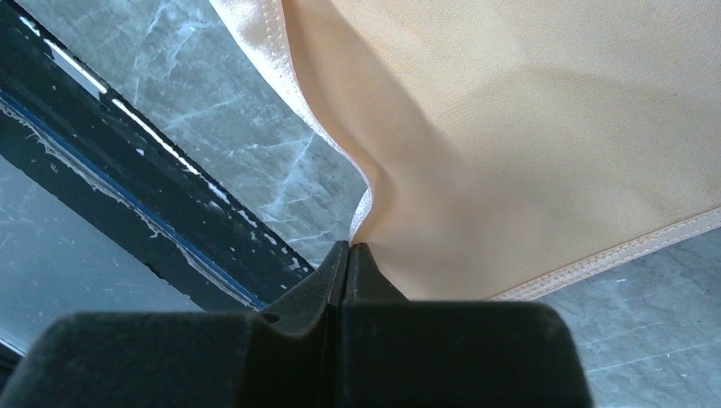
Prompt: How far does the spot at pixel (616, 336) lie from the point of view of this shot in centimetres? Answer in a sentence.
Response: I'd estimate 19.0 centimeters.

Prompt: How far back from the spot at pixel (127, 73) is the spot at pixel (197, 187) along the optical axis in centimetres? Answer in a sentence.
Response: The spot at pixel (197, 187) is 3.2 centimeters farther back.

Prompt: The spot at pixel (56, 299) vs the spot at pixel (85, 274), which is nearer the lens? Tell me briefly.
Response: The spot at pixel (85, 274), I think.

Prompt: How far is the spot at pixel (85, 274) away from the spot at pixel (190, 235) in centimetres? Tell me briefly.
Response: About 15.0 centimeters, straight-line.

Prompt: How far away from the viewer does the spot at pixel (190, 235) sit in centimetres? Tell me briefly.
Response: Maybe 24.0 centimeters.

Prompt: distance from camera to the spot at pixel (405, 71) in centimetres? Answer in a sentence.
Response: I'd estimate 14.0 centimeters.

